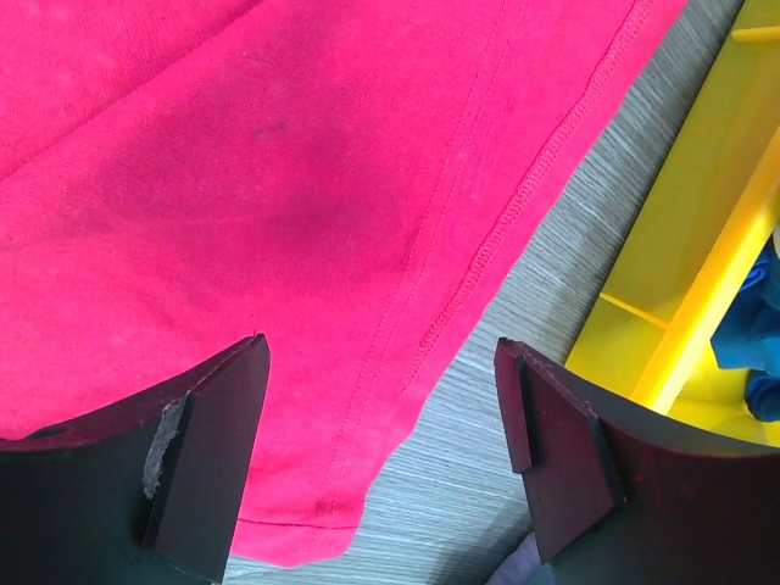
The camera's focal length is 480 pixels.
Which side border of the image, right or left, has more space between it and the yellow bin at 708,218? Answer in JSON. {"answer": "left"}
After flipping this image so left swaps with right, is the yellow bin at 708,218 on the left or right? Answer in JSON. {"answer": "left"}
